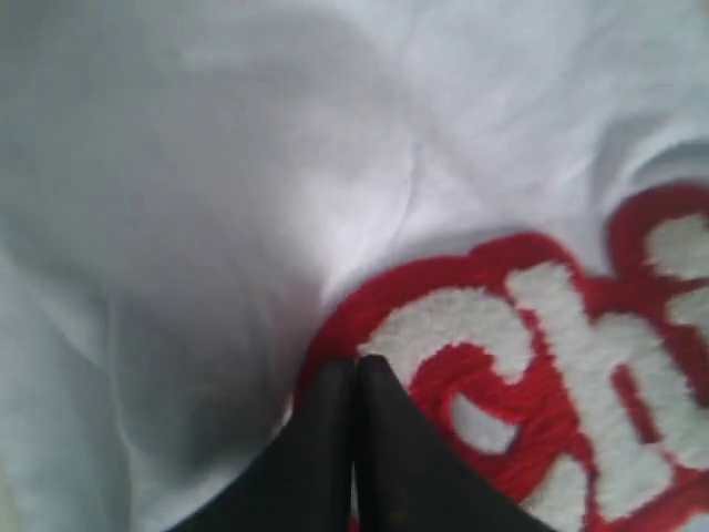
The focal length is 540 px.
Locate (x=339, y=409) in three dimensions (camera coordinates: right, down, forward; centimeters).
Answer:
(-0.2, 2.8, 9.2)

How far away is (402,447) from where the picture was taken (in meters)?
0.080

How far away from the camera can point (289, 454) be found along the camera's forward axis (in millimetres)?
78

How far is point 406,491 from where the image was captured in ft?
0.227

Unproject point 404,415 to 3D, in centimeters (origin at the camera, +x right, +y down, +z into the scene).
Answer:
(0.8, 2.9, 9.1)

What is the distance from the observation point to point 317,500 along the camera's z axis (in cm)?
6.7

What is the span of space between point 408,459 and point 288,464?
0.66 inches

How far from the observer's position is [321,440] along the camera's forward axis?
0.270ft

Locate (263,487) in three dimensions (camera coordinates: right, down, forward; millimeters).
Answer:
(-12, 31, 70)

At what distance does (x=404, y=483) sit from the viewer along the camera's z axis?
71 mm

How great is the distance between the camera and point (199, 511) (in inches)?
2.47

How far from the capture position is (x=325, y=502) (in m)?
0.066

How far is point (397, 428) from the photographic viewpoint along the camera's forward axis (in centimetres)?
8.6
